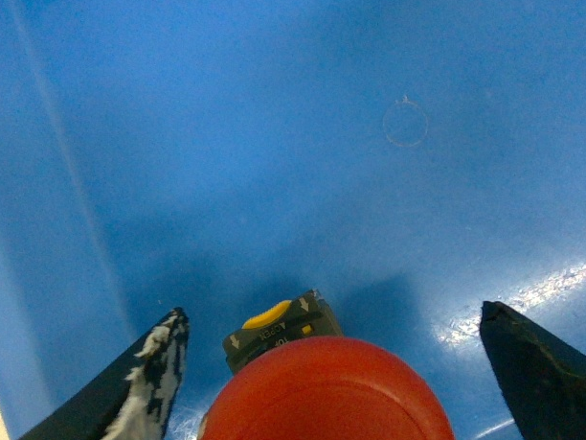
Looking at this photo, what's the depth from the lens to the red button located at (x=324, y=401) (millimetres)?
61 mm
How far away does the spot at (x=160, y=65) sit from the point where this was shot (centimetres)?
13.7 cm
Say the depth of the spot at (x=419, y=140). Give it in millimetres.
133 mm
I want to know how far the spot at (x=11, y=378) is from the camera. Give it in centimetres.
9.8 cm
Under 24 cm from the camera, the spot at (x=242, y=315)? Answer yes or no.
Yes
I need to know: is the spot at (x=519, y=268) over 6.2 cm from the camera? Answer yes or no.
Yes
